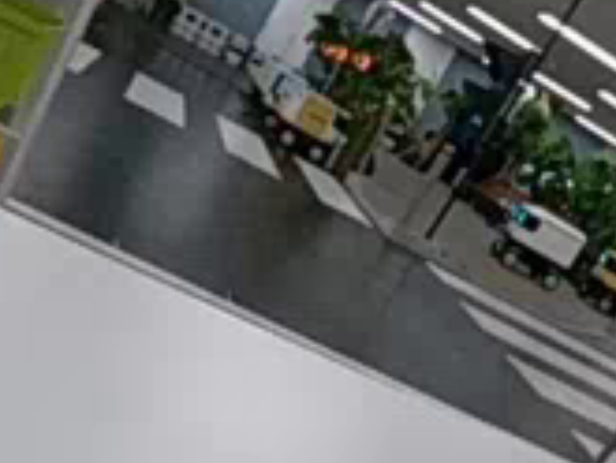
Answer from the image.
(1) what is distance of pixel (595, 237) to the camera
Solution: 553.8 centimeters
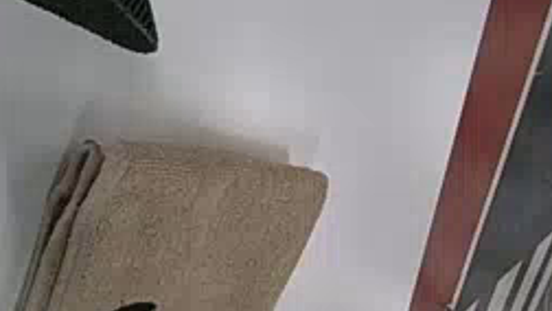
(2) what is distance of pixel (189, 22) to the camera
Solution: 26.1 centimeters
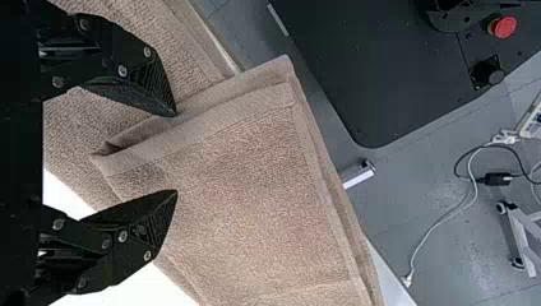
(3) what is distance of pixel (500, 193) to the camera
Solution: 122.5 centimeters
